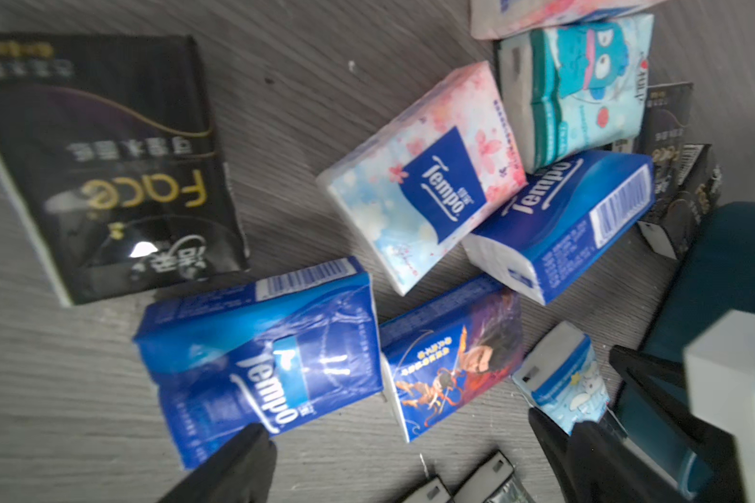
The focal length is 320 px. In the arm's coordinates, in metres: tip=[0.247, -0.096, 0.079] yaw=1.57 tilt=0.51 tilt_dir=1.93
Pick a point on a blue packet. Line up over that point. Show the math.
Blue packet: at (261, 351)
Going straight down, the gripper lands at: (368, 368)
Error right in the image ≈ -0.037 m
Error up in the image ≈ 0.018 m
Image right, in the arm's axes = (cos(yaw), sin(yaw)) = (cos(1.57), sin(1.57)) = (0.001, 1.000)
Image up, in the arm's axes = (-sin(yaw), cos(yaw)) = (-1.000, 0.001)
Move = error right · image right + error up · image up = -0.037 · (0.001, 1.000) + 0.018 · (-1.000, 0.001) = (-0.018, -0.037) m
Goal = tip + move = (0.247, -0.096) + (-0.018, -0.037) = (0.229, -0.133) m
Length of the move = √((-0.018)² + (-0.037)²) = 0.041 m
Lined up before moving (within 0.02 m)? 0.041 ≥ 0.02, so no
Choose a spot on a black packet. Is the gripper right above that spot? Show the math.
Black packet: at (90, 109)
Going straight down, the gripper lands at: (368, 368)
Error right in the image ≈ -0.066 m
Error up in the image ≈ 0.087 m
Image right, in the arm's axes = (cos(yaw), sin(yaw)) = (cos(1.57), sin(1.57)) = (0.001, 1.000)
Image up, in the arm's axes = (-sin(yaw), cos(yaw)) = (-1.000, 0.001)
Move = error right · image right + error up · image up = -0.066 · (0.001, 1.000) + 0.087 · (-1.000, 0.001) = (-0.087, -0.066) m
Goal = tip + move = (0.247, -0.096) + (-0.087, -0.066) = (0.160, -0.162) m
Length of the move = √((-0.087)² + (-0.066)²) = 0.109 m
Lined up (within 0.02 m)? 0.109 ≥ 0.02, so no
